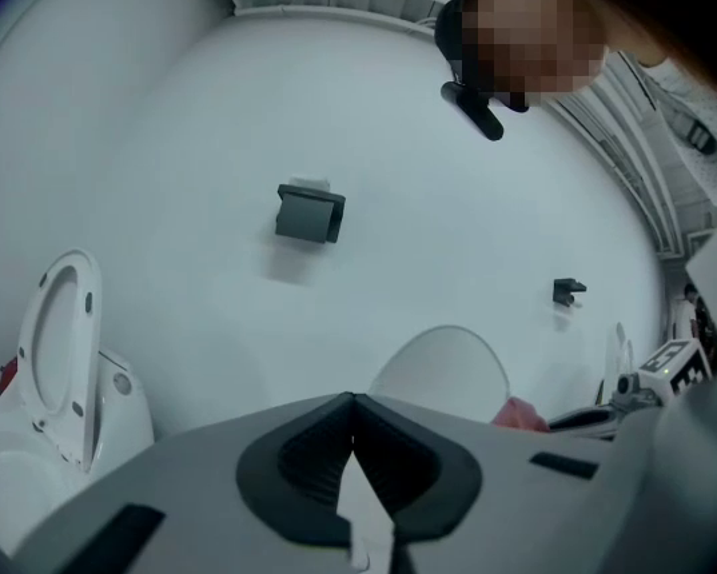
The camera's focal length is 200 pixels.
camera depth of the spot at (349, 131): 622 millimetres
the spot at (508, 158) depth beyond the spot at (259, 128): 160 millimetres
the spot at (230, 301) depth estimate: 522 millimetres
the spot at (236, 232) depth value: 541 millimetres
